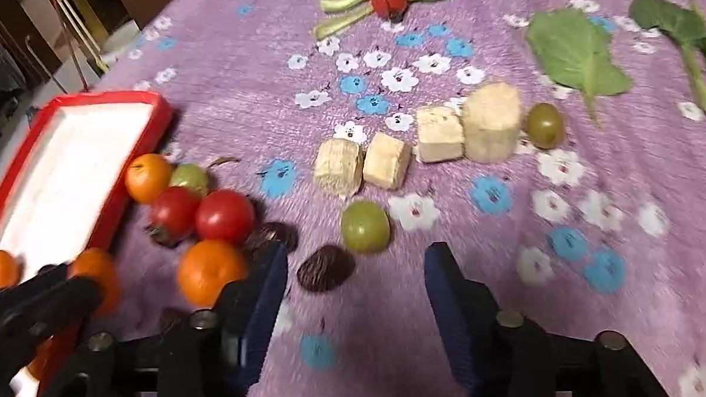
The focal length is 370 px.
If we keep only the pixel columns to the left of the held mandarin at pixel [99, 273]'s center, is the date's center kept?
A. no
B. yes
A
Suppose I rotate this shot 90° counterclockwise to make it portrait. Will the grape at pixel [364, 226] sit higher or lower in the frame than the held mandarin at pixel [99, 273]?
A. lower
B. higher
B
